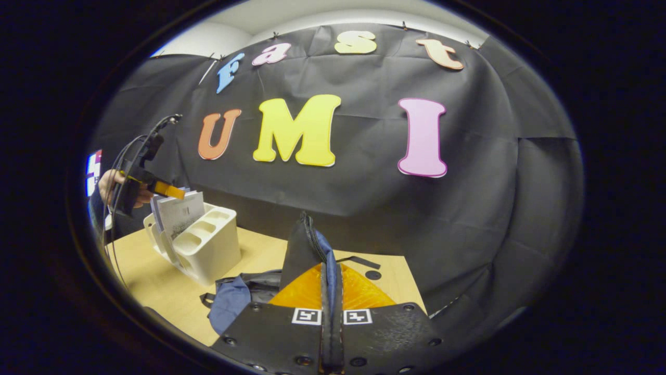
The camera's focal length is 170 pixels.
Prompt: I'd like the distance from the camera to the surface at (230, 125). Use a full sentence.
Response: The surface at (230, 125) lies at roughly 25.6 inches from the camera.

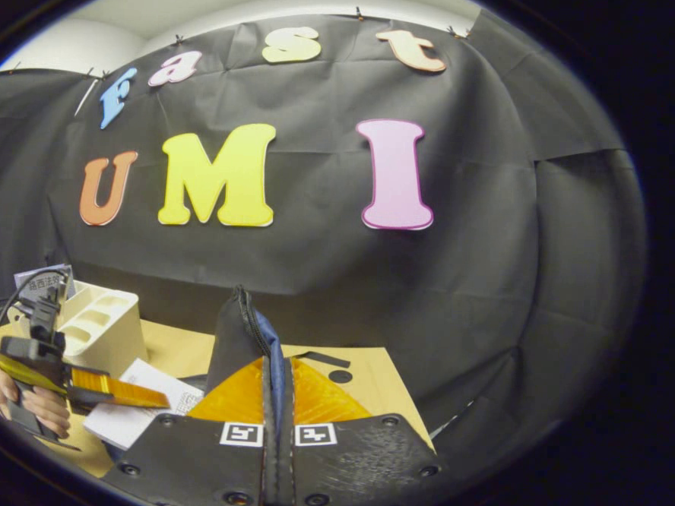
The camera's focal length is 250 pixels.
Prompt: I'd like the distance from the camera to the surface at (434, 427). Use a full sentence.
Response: The surface at (434, 427) lies at roughly 25.6 inches from the camera.

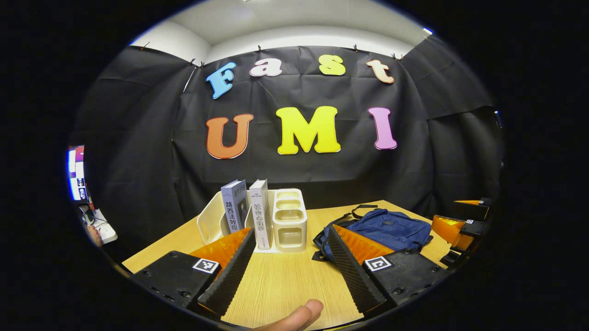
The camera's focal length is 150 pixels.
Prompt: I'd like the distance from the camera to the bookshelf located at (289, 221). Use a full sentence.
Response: The bookshelf located at (289, 221) lies at roughly 15.4 inches from the camera.

